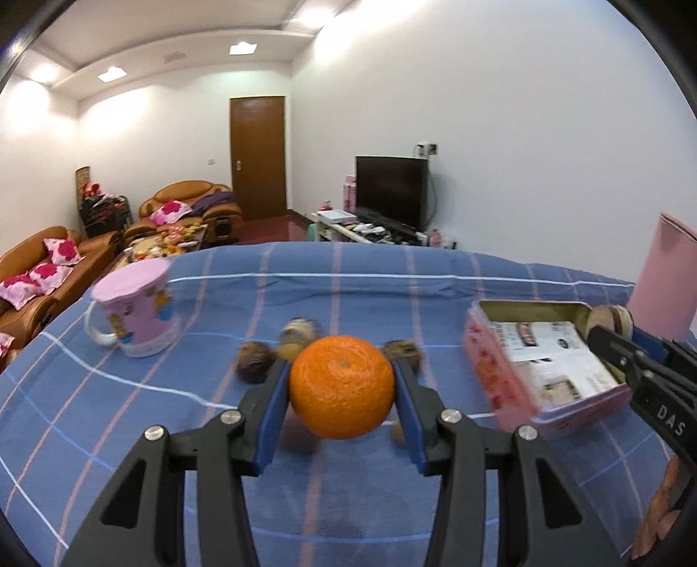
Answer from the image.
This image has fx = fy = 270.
Measured from the camera, the point at (559, 333) sits behind the point at (185, 377) by 4.9cm.
Measured from the camera, the point at (184, 168) sits behind the point at (363, 365) by 305.1cm.
Measured from the camera, the point at (462, 226) sits behind the point at (151, 400) by 120.4cm.
